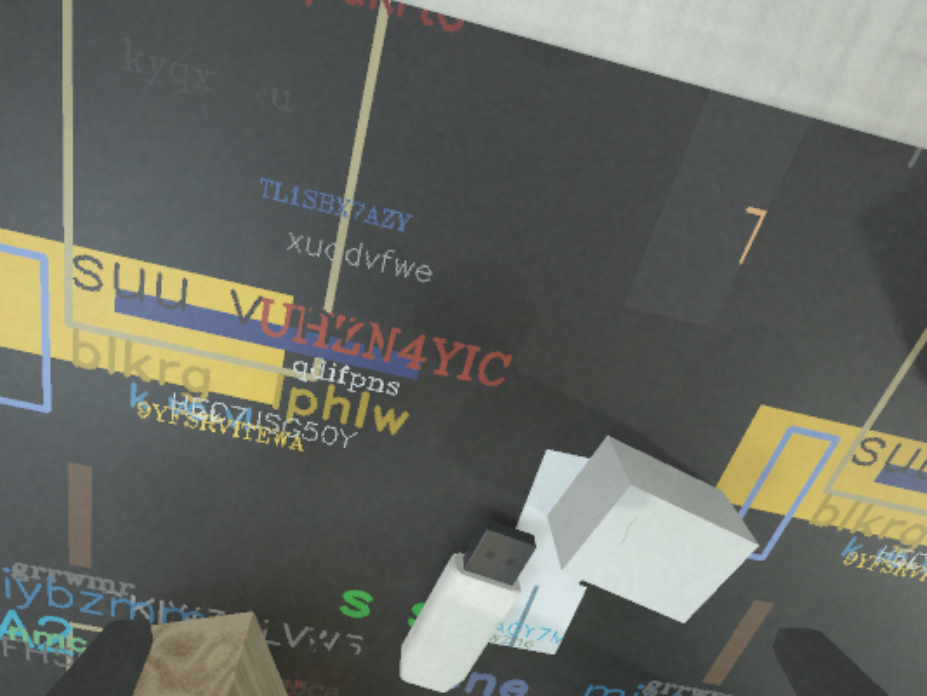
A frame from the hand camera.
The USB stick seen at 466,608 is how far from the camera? 15.4 centimetres.
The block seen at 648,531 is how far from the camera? 13.0 centimetres.
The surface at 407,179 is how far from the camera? 11.7 centimetres.
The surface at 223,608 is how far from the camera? 16.6 centimetres.
